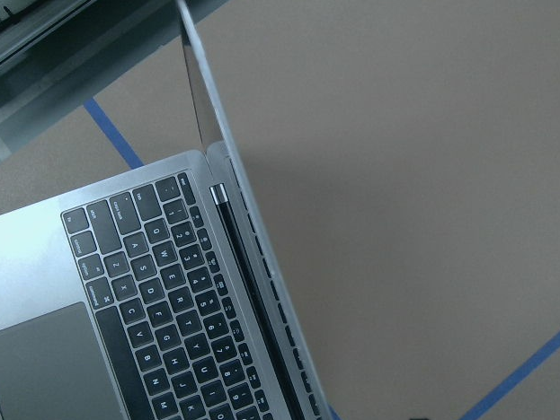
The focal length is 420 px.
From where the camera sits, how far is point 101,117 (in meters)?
0.357

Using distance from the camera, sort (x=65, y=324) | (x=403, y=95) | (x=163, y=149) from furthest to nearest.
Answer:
(x=403, y=95) → (x=163, y=149) → (x=65, y=324)

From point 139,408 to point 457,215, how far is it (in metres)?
0.306

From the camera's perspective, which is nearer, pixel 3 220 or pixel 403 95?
pixel 3 220

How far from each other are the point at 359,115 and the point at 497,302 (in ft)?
0.699

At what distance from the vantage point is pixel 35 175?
0.348m

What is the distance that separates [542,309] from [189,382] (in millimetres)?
321

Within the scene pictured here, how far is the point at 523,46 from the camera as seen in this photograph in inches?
15.67

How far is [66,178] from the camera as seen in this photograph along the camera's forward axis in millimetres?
348

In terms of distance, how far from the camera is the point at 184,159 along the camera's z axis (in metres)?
0.302

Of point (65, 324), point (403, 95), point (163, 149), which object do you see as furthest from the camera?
point (403, 95)

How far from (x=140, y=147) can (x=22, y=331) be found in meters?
0.166

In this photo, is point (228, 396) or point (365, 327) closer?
point (228, 396)

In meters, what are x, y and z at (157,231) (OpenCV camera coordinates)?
(-0.088, 0.015, 0.299)

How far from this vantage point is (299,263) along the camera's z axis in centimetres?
36.8

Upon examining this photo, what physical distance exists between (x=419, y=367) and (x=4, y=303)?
0.334m

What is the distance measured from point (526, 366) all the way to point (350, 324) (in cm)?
16.8

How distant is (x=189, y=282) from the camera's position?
29.9 centimetres

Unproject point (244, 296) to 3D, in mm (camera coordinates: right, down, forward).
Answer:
(-25, 63, 302)

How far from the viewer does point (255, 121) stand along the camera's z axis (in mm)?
372

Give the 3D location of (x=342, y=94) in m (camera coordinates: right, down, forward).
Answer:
(0.056, -0.105, 0.380)

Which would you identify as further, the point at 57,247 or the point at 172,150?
the point at 172,150

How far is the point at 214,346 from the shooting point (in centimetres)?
29.9
